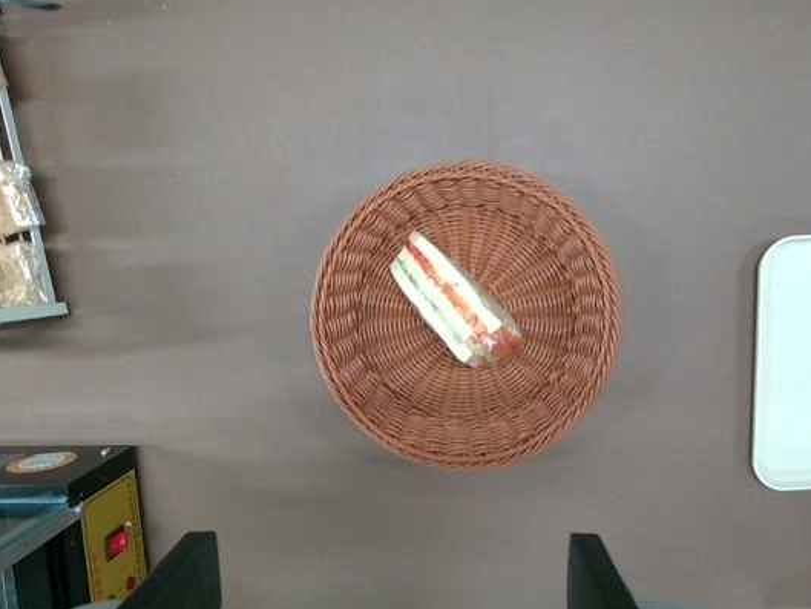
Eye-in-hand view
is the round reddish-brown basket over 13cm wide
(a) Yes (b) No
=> (a) Yes
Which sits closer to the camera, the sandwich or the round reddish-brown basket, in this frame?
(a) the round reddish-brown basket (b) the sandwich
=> (b) the sandwich
